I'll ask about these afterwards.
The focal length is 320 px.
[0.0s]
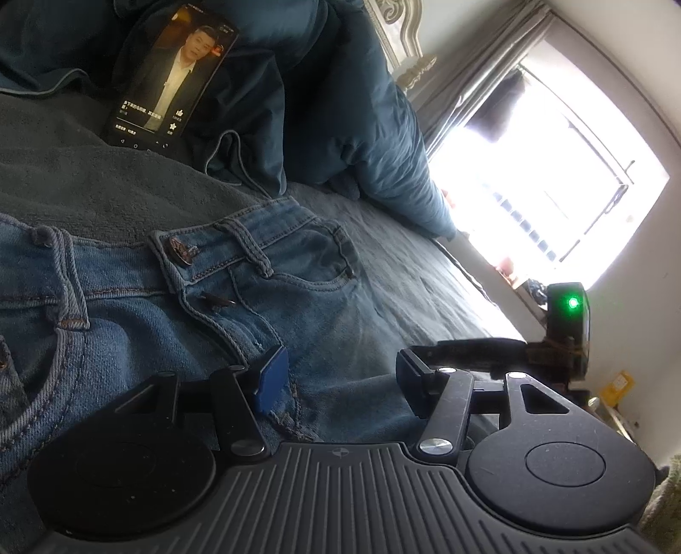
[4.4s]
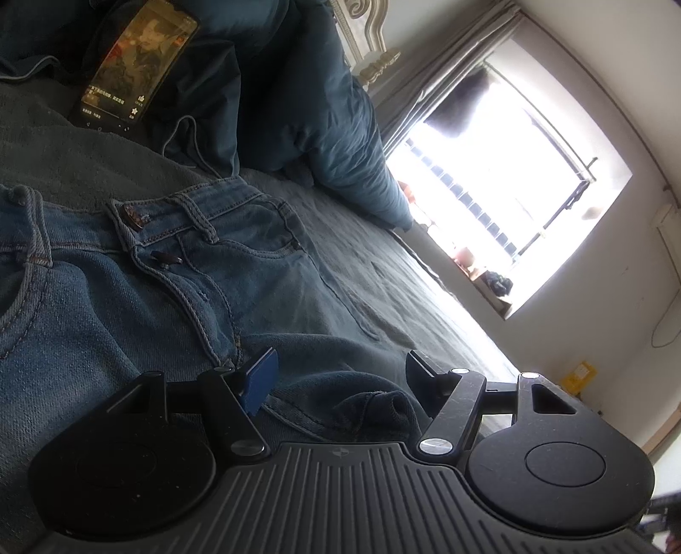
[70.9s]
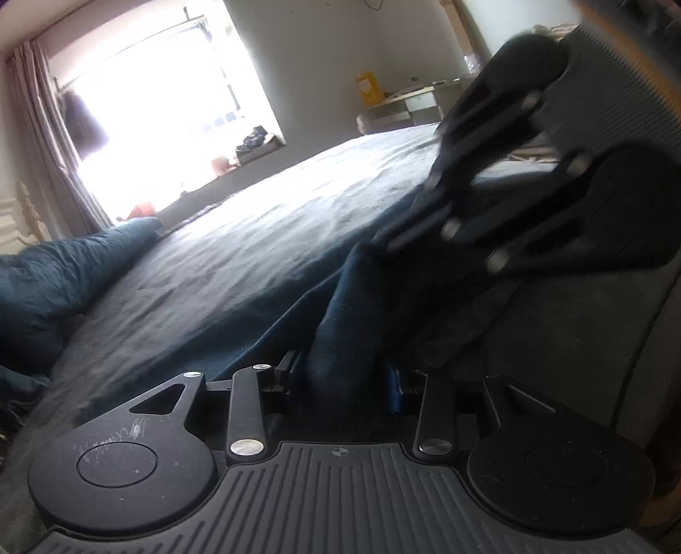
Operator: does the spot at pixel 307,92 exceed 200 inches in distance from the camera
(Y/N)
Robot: N
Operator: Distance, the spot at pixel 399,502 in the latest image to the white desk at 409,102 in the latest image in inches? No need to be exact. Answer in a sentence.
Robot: As the crow flies, the spot at pixel 399,502 in the latest image to the white desk at 409,102 in the latest image is 89 inches.
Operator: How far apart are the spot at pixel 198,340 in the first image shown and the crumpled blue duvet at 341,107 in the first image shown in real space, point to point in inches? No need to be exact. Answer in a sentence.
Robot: The real-world distance between the spot at pixel 198,340 in the first image shown and the crumpled blue duvet at 341,107 in the first image shown is approximately 15 inches.
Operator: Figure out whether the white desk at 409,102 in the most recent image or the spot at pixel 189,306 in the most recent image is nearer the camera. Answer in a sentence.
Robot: Looking at the spot at pixel 189,306 in the most recent image and the white desk at 409,102 in the most recent image, the camera sits closer to the spot at pixel 189,306 in the most recent image.
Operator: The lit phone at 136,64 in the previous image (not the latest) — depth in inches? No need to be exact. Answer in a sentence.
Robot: The camera is separated from the lit phone at 136,64 in the previous image (not the latest) by 8 inches.
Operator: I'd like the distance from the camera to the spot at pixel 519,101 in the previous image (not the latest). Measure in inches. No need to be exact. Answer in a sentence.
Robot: The spot at pixel 519,101 in the previous image (not the latest) appears at a camera distance of 82 inches.
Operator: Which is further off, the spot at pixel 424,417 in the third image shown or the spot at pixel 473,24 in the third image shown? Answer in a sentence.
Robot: Comparing how far the spot at pixel 424,417 in the third image shown and the spot at pixel 473,24 in the third image shown are from the camera, the farther is the spot at pixel 473,24 in the third image shown.
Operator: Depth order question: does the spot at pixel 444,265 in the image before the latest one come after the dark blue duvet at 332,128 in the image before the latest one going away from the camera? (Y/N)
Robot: Y
